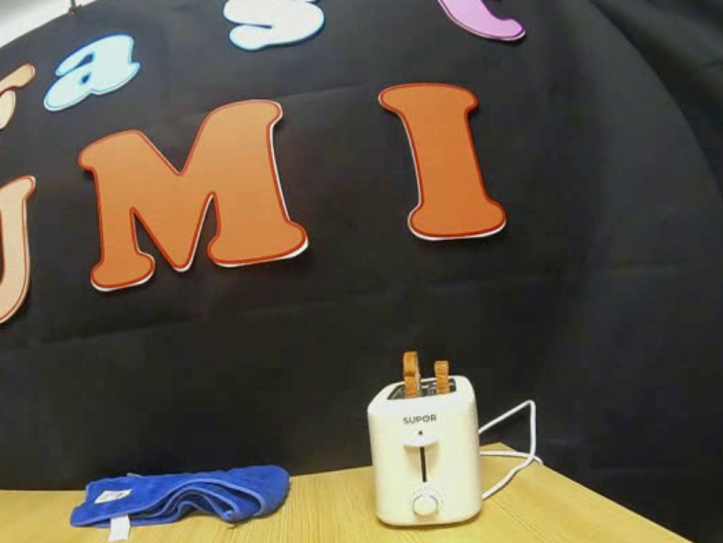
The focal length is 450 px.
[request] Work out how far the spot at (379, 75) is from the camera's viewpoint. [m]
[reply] ~0.688m
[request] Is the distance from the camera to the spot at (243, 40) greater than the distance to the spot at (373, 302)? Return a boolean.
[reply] true
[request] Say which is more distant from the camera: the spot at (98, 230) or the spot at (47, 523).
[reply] the spot at (98, 230)
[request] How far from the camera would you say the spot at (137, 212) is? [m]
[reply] ~0.664m
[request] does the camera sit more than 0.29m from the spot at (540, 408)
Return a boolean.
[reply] true
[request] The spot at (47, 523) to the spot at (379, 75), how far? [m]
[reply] ~0.972m
